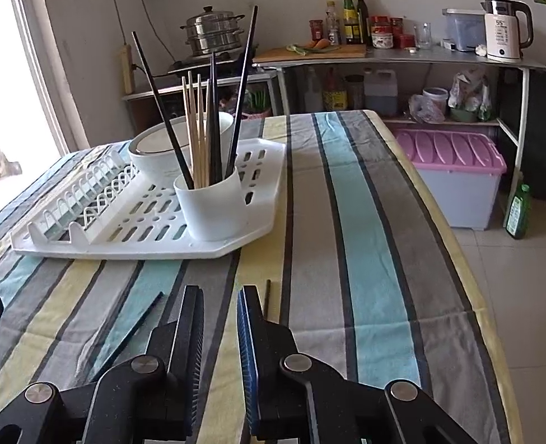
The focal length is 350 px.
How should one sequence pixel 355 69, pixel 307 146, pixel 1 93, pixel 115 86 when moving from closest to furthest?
pixel 307 146 < pixel 115 86 < pixel 355 69 < pixel 1 93

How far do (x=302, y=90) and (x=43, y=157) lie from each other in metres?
1.26

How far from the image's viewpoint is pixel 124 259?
353mm

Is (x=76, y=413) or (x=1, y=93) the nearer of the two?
(x=76, y=413)

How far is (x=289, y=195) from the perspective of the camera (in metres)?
0.42

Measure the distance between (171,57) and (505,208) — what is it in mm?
1868

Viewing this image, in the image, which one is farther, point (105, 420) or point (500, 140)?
point (500, 140)

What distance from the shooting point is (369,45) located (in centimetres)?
139.3

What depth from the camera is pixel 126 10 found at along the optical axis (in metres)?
1.32

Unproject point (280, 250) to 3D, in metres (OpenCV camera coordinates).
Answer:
(0.007, 0.028, 0.340)

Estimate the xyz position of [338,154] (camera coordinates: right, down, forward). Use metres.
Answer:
(0.099, -0.099, 0.504)

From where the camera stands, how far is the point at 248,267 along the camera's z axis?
32.3 centimetres

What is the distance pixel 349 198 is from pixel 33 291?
38.3 centimetres

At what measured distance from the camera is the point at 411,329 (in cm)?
23.9

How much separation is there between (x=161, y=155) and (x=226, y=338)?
0.24 metres

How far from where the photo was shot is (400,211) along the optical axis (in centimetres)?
36.4

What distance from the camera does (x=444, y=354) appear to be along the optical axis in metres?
0.21
